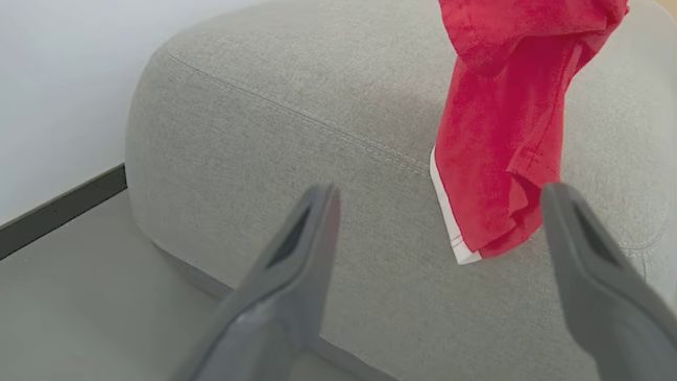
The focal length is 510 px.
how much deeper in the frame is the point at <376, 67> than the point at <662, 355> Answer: 40.2 cm
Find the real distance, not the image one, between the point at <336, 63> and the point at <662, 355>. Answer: 43.0 cm
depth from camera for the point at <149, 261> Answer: 73.7 cm
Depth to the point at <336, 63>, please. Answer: 46.9 cm
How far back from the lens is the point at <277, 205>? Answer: 46.7 cm
